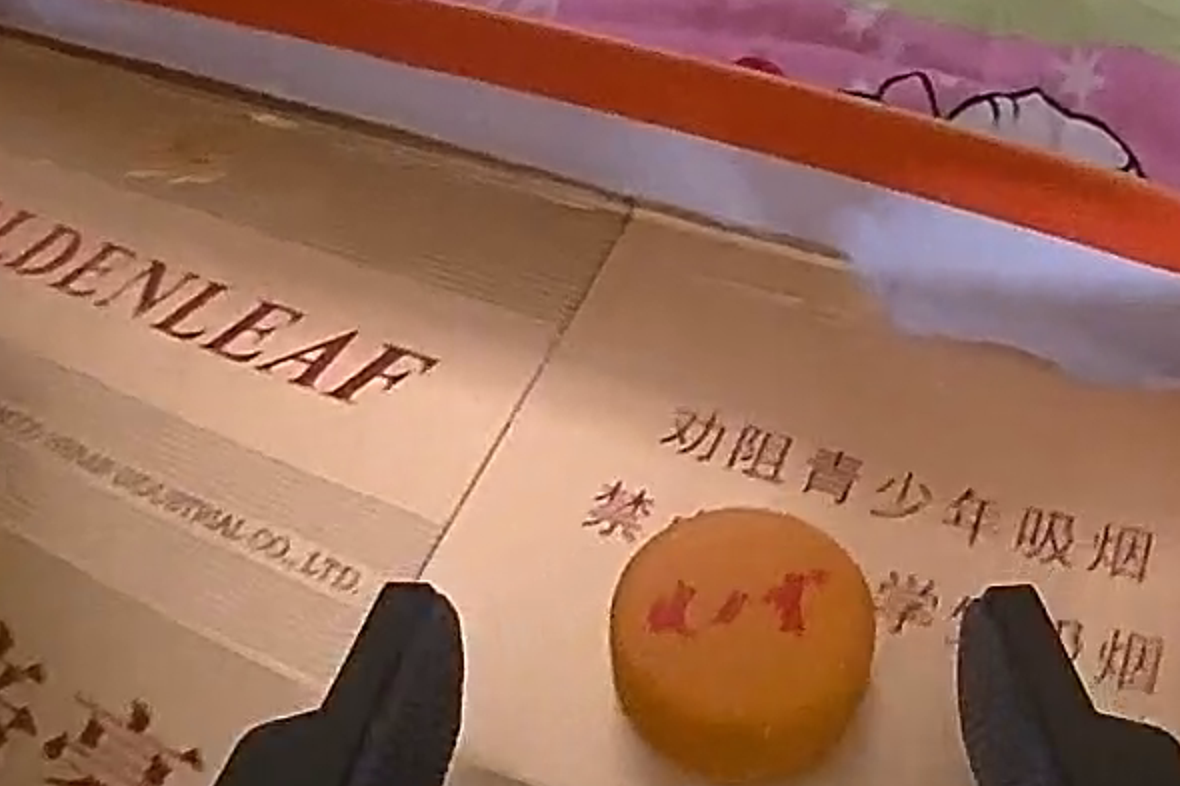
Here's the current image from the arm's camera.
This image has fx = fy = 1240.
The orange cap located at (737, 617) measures 29 millimetres across.
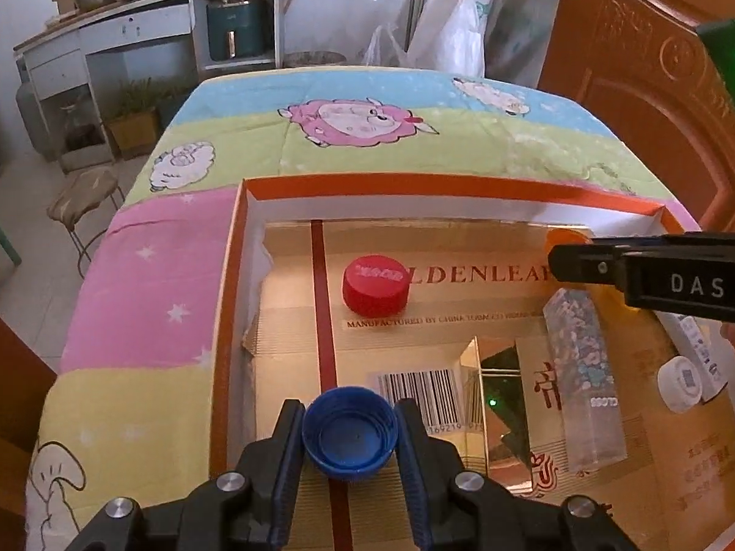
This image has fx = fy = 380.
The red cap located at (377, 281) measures 29 millimetres across.
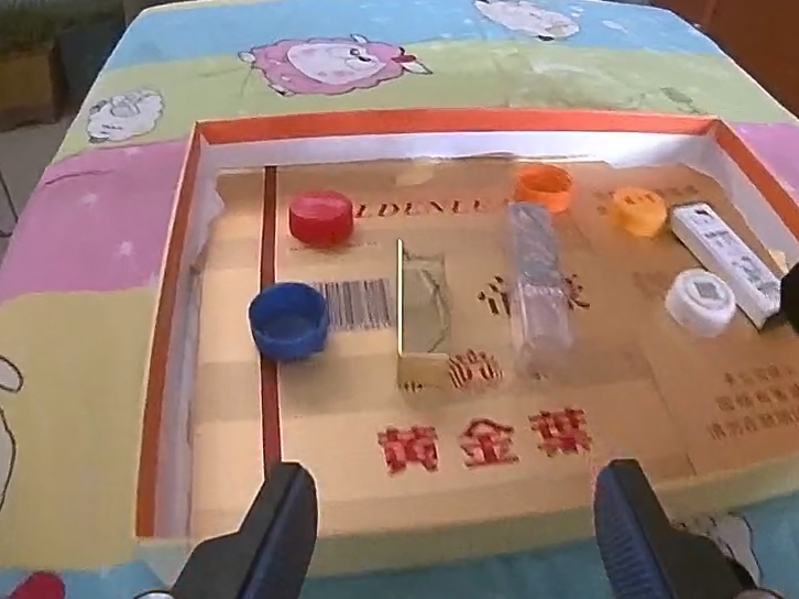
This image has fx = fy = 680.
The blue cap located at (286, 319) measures 30 millimetres across.
